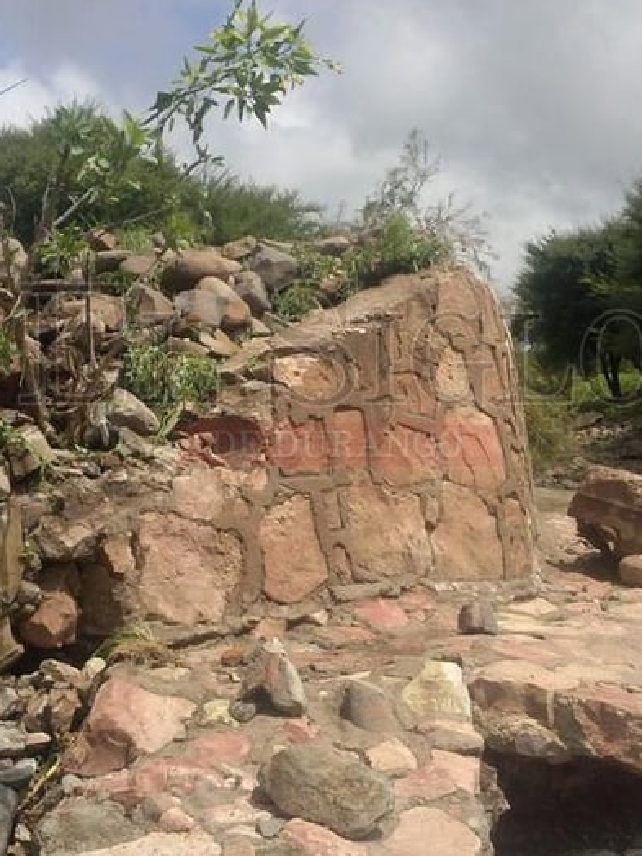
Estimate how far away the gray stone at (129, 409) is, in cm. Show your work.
Opposite edges: (107, 397), (156, 434)
Physical size ≈ 21.3 cm
Size in the image = √((156 − 107)² + (434 − 397)²) = 61 px
Focal length ≈ 1200 px
Distance = focal length × physical size ÷ size in the image = 1200 × 21.3 ÷ 61 = 419.0 cm
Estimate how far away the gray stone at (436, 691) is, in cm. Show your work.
Opposite edges: (401, 696), (470, 696)
Physical size ≈ 20.6 cm
Size in the image = 470 − 401 = 69 px
Distance = focal length × physical size ÷ size in the image = 1200 × 20.6 ÷ 69 = 358.3 cm
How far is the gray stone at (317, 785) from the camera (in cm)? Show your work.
Opposite edges: (262, 766), (393, 811)
Physical size ≈ 34.6 cm
Size in the image = √((393 − 262)² + (811 − 766)²) = 139 px
Distance = focal length × physical size ÷ size in the image = 1200 × 34.6 ÷ 139 = 298.7 cm
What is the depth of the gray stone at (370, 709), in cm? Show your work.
Opposite edges: (339, 709), (397, 709)
Physical size ≈ 16.4 cm
Size in the image = 397 − 339 = 58 px
Distance = focal length × physical size ÷ size in the image = 1200 × 16.4 ÷ 58 = 339.3 cm
